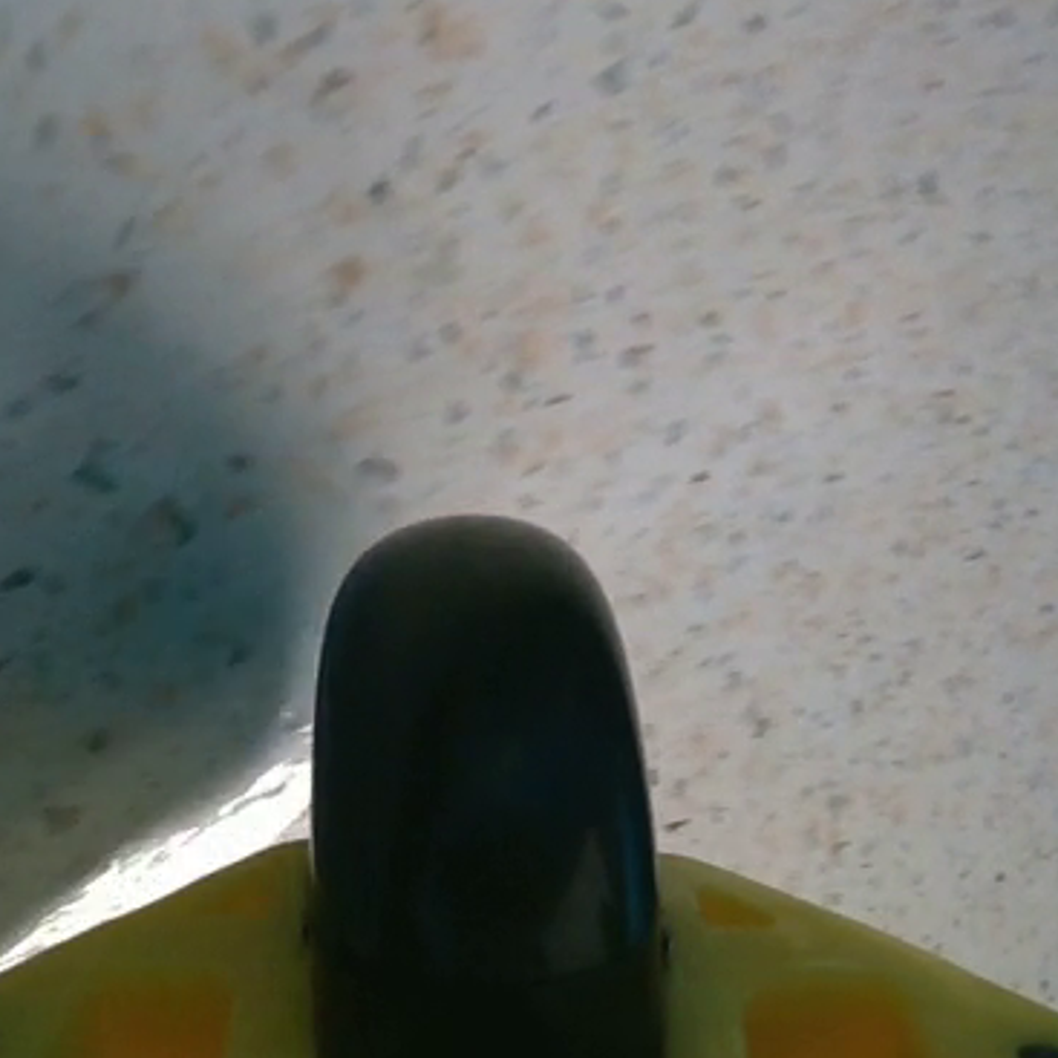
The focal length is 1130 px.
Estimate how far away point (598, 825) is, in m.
0.062
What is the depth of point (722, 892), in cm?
7.8
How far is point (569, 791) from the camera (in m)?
0.062
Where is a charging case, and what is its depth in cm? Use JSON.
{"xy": [482, 854], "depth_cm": 5.9}
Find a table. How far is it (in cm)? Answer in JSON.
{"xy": [851, 246], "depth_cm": 16.2}
